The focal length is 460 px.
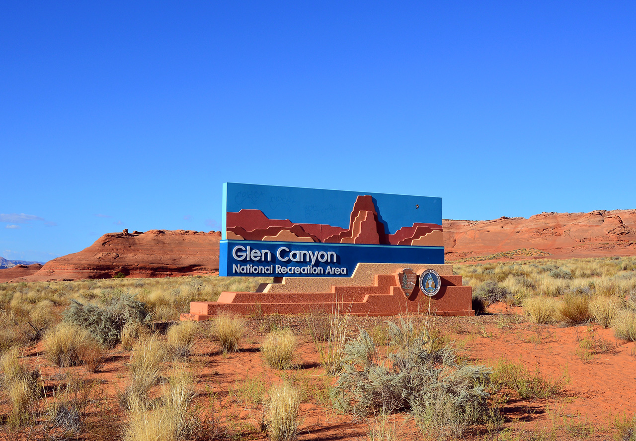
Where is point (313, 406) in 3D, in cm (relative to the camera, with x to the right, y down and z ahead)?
(-5, 224, 554)

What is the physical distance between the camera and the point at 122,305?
10328 mm

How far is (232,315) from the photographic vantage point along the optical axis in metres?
11.9

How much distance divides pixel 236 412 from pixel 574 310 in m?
8.75

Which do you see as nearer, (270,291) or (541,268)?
(270,291)

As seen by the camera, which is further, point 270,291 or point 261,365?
point 270,291

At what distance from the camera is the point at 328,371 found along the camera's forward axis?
686 centimetres

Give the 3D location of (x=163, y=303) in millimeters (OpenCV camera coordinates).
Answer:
(-5473, 2926, 16391)

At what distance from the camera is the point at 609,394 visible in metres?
6.12

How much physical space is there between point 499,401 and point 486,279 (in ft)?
66.5

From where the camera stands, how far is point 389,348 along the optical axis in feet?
25.0

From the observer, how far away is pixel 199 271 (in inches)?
2443

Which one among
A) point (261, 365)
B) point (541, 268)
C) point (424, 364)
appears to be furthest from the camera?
point (541, 268)

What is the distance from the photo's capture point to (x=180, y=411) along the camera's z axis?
169 inches

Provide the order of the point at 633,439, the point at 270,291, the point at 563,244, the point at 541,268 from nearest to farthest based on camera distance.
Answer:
the point at 633,439 < the point at 270,291 < the point at 541,268 < the point at 563,244

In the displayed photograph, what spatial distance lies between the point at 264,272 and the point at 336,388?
25.4 feet

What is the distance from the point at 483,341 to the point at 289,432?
20.5 ft

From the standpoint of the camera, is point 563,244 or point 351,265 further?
point 563,244

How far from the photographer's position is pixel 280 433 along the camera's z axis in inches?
172

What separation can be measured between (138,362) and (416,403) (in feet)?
12.8

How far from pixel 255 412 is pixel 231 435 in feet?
2.30

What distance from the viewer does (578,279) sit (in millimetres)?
20891

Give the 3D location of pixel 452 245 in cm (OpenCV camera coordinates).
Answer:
(2318, 437, 7969)
